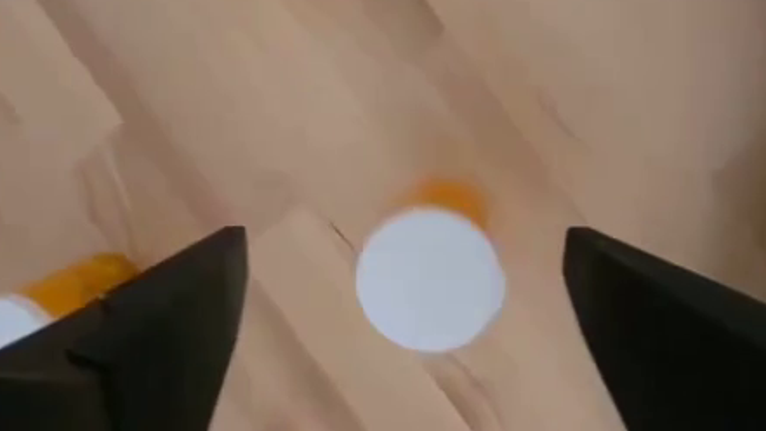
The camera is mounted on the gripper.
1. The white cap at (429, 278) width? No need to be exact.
4 cm.
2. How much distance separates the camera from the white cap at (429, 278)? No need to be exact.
17 cm.
